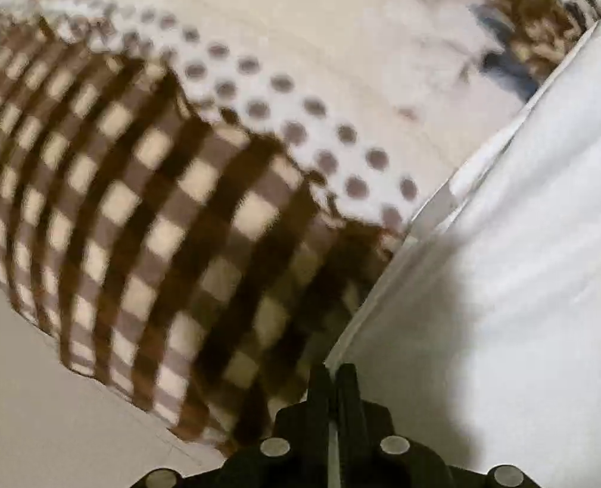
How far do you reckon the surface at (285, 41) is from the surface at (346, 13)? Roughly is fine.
46 mm
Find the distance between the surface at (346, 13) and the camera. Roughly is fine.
202 mm
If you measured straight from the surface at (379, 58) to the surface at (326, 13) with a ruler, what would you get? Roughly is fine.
47 mm
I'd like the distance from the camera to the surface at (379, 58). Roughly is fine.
200 mm
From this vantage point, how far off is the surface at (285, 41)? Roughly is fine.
198 mm
